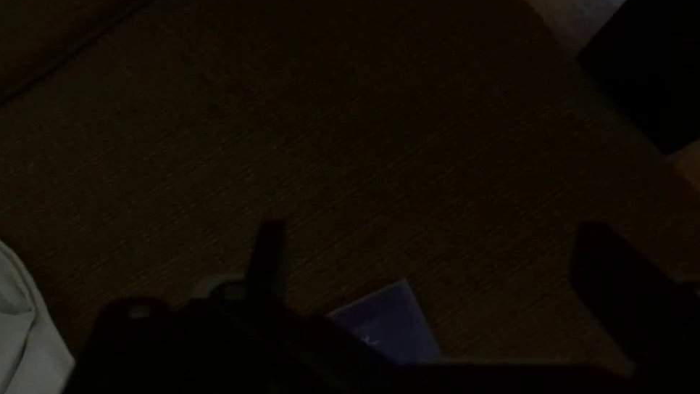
[request] In this photo, does pixel (x=684, y=223) lie less than 20 inches from the point the shot was taken from? Answer yes or no.
[reply] Yes.
[request] Pixel (x=79, y=138) — depth (inches)? Round it. Don't use digits.
[reply] Fifteen inches.
[request] distance from camera to pixel (x=477, y=297) (inches)? Round it. Don't use digits.
[reply] Thirteen inches.
[request] Pixel (x=434, y=258) is how far from the camera (inches)? Round it. Don't use digits.
[reply] Thirteen inches.
[request] how far is it pixel (x=684, y=223) to pixel (x=477, y=297)
Use inches. Round it. Don't use digits.
[reply] Six inches.
